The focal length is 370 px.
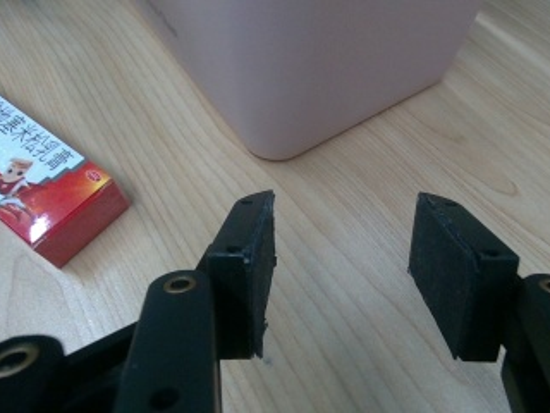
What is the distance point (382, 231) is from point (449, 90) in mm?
116

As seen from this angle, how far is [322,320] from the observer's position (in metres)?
0.156

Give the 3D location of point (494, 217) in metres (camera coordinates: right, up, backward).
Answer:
(0.112, -0.006, -0.182)

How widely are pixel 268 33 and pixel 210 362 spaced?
111 mm

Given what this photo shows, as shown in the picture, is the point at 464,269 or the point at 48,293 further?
the point at 48,293

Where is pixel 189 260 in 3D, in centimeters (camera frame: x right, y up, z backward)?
(-3.7, -2.4, -16.8)

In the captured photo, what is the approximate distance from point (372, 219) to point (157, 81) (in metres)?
0.148

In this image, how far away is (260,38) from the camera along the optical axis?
13.1cm

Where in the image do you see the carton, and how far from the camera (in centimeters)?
[24,162], 16.4 centimeters

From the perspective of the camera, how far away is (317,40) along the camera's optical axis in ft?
0.455

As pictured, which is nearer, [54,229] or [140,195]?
[54,229]

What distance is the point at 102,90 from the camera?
22.1 cm

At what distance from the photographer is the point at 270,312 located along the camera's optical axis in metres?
0.158

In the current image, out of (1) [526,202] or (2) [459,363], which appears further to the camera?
(1) [526,202]

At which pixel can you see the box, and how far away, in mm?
[322, 59], 148 mm

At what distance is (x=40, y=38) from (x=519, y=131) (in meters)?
0.300

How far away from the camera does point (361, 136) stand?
0.206m

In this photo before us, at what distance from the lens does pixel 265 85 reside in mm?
150

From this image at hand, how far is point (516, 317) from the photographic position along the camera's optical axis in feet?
0.222
